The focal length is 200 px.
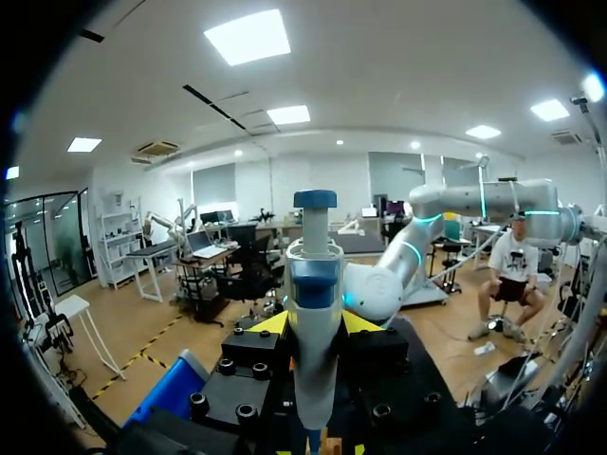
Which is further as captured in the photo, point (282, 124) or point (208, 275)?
point (282, 124)

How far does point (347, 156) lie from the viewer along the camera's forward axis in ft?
16.330

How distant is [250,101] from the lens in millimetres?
2101

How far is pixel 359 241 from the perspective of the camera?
2.245 meters

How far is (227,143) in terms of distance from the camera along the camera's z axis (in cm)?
346.7

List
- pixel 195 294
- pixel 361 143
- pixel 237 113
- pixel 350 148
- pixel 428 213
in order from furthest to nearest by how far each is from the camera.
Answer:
pixel 350 148 > pixel 361 143 > pixel 237 113 > pixel 195 294 > pixel 428 213

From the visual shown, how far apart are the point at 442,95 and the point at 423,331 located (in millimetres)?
2814

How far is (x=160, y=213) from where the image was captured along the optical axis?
424.9 centimetres

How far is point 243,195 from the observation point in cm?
533.6

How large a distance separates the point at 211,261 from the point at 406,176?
521.7 centimetres

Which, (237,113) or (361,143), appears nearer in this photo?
(237,113)

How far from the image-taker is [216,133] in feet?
9.796

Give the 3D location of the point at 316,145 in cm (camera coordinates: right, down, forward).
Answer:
(6.9, -212.1, 432.2)

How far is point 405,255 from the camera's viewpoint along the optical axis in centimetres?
45.8

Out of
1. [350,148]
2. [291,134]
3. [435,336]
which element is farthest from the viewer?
[350,148]

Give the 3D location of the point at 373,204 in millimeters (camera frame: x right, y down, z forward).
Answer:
(1608, -885, 5209)

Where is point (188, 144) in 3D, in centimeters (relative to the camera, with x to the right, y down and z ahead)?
(-250.0, -185.6, 315.1)

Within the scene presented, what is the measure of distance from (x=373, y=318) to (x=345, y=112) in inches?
126.42

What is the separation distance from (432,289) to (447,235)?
0.737 m

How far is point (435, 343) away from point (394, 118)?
3.330m

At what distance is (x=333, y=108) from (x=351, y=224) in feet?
5.832

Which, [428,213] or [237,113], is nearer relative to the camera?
[428,213]

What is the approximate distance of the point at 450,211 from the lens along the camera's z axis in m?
0.503
